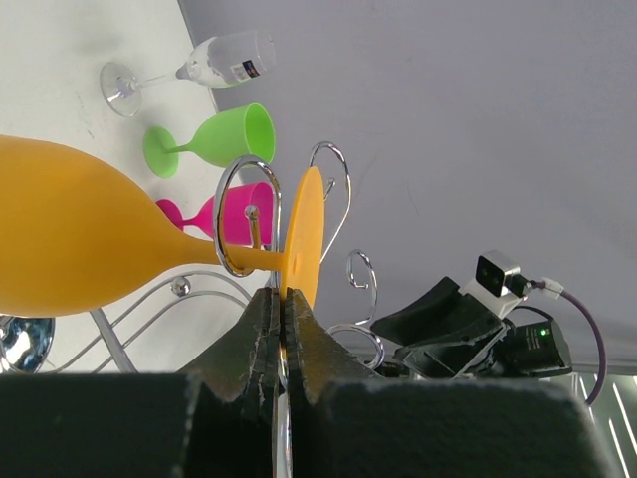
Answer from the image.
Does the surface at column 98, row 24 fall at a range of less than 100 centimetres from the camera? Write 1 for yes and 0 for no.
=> 1
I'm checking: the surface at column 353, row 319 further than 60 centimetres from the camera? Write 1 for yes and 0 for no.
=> 1
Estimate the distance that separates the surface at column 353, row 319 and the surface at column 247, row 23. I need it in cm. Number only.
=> 68.9
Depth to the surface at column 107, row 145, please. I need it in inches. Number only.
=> 20.9
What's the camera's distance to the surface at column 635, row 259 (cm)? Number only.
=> 82.7
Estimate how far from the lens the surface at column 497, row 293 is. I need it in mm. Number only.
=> 507
